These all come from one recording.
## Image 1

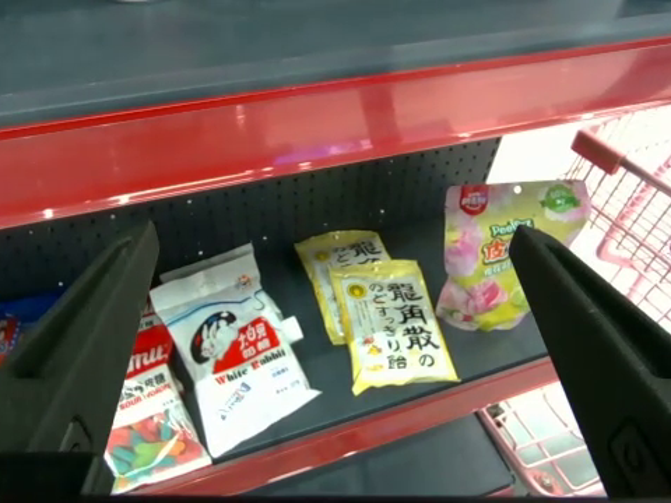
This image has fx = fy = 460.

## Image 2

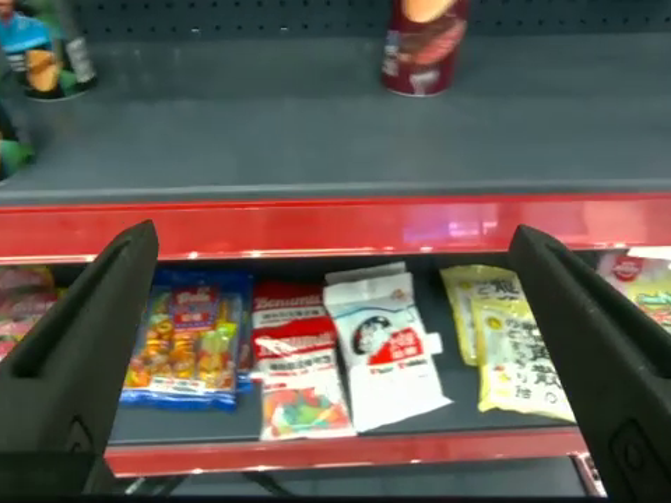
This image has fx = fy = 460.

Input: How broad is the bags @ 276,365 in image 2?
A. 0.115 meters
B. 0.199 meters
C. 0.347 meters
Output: A.
